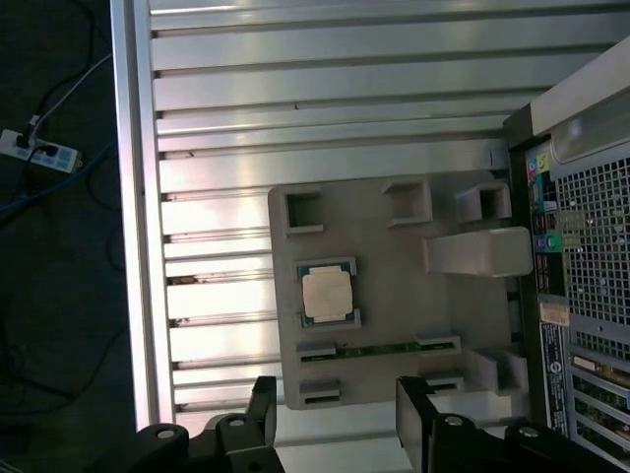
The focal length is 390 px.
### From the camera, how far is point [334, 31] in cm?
37.8 cm

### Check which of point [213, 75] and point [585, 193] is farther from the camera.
point [213, 75]

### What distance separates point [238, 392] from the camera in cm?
36.6 cm

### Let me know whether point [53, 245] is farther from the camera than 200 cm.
no

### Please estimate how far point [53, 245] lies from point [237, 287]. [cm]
106.4 cm

